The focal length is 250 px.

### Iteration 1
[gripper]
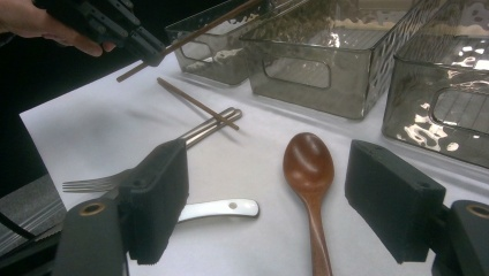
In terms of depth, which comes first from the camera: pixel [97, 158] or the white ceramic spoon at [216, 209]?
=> the white ceramic spoon at [216, 209]
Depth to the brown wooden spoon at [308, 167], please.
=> 20.3cm
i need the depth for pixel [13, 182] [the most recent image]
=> 131.4cm

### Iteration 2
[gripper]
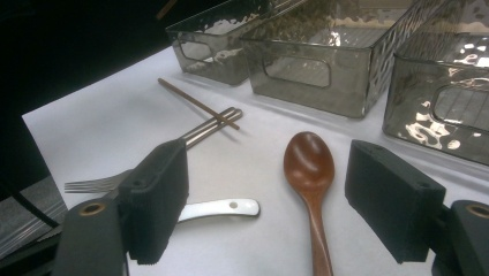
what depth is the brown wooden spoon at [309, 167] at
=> 20.3cm
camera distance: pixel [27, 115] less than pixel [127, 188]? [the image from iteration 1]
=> no
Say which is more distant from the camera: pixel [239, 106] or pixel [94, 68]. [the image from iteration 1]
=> pixel [94, 68]
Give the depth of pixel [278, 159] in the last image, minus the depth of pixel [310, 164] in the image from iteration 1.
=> 3.4cm
